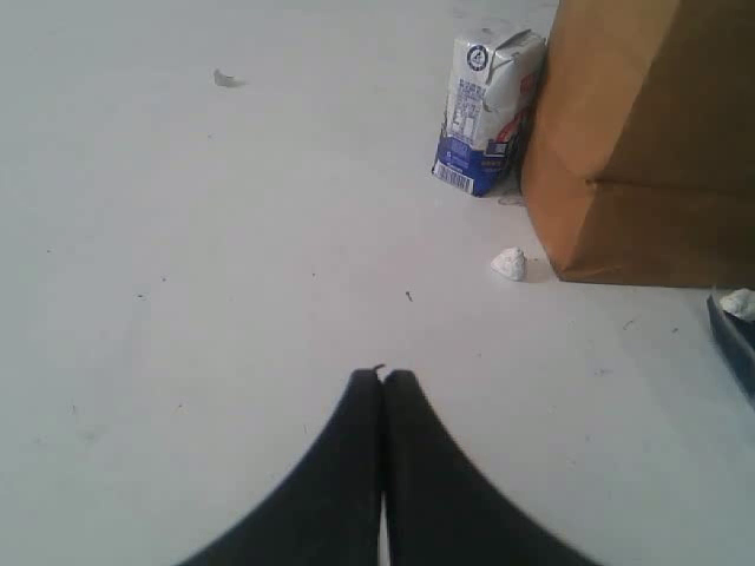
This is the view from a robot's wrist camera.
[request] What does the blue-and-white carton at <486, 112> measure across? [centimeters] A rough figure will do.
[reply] 5 centimeters
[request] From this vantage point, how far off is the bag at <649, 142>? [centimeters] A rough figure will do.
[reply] 27 centimeters
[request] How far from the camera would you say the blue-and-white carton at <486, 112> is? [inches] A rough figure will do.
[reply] 14 inches
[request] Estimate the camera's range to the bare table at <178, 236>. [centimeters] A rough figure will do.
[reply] 35 centimeters
